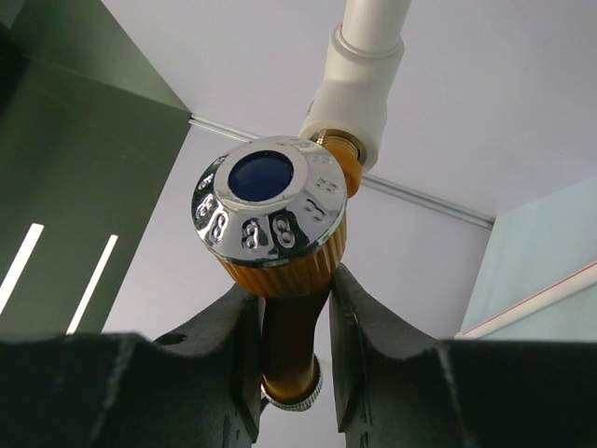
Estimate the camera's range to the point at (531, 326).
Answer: About 629 millimetres.
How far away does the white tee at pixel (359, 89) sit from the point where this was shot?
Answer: About 157 millimetres.
